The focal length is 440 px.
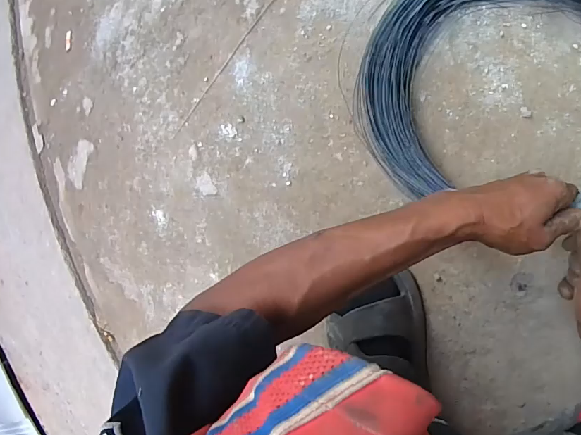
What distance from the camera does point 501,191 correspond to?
0.978 ft

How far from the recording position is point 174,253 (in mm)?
612

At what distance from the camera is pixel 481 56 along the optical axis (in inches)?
16.24

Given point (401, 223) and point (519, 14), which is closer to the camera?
point (401, 223)

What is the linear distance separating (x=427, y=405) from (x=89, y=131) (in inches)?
27.35

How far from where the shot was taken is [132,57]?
0.610m

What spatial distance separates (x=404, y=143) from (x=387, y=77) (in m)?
0.073

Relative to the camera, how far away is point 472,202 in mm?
297

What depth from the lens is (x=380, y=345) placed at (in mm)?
437

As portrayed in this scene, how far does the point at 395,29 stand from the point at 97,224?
53.9 cm

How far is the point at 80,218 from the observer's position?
699mm

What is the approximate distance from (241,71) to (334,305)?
34.4cm

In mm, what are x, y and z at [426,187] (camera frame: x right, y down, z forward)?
(140, -31, 435)

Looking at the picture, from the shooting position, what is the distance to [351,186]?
49.0 centimetres

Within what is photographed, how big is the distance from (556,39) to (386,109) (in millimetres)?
206

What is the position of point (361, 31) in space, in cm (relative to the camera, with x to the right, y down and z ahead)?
(7.3, -21.6, 46.7)

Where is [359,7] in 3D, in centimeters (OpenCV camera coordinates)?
(6.9, -24.6, 46.3)

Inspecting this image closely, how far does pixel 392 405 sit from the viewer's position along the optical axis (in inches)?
4.76

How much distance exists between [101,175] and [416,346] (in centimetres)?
53.7
